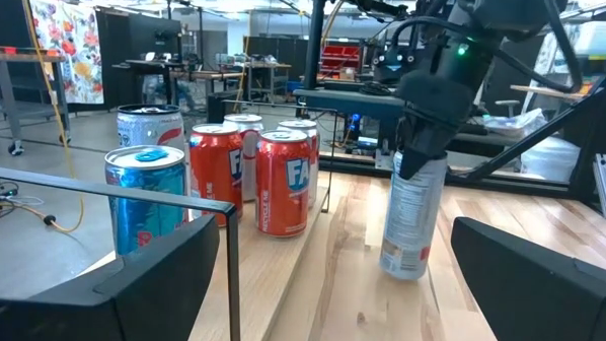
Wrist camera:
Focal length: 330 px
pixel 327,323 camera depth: 0.335 meters
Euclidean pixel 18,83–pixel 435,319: 5.441 meters
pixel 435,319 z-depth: 0.346 meters
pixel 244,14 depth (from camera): 4.664 meters
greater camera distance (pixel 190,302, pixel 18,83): pixel 18,83
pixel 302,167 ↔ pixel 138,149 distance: 0.178 meters
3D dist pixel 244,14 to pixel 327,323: 5.005 meters
